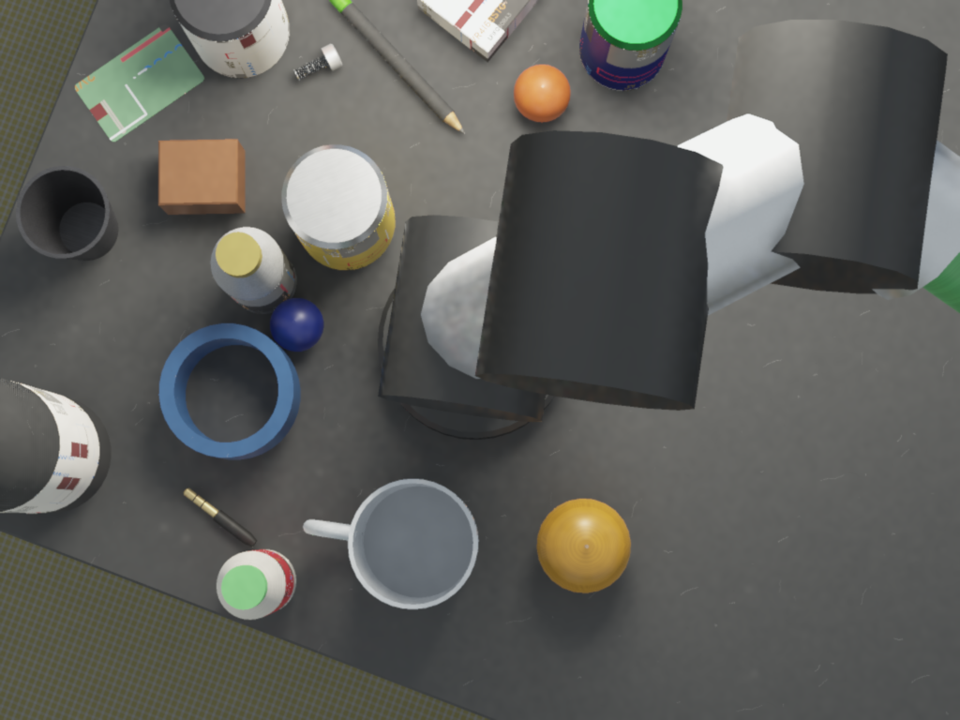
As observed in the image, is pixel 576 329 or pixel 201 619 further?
pixel 201 619

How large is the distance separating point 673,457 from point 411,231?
300 mm

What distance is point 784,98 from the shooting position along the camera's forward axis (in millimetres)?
853

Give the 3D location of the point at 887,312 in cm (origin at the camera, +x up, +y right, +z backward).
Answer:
(3.6, 30.7, -129.8)

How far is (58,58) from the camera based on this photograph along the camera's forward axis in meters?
1.952

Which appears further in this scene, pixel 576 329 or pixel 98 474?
pixel 98 474

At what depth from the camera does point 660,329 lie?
0.805 metres

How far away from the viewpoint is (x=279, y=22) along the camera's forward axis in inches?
49.74

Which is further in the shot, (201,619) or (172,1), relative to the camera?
(201,619)

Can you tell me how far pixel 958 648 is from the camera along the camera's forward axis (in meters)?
1.275

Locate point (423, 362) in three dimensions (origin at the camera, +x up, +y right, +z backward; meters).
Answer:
(-0.001, -0.036, -1.088)

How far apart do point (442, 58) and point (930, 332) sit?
424 mm

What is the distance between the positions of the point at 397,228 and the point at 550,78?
6.34 inches

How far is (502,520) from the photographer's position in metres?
1.285

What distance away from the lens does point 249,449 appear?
124.3cm

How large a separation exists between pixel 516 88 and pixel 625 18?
0.122m

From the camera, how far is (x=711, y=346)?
1.296m
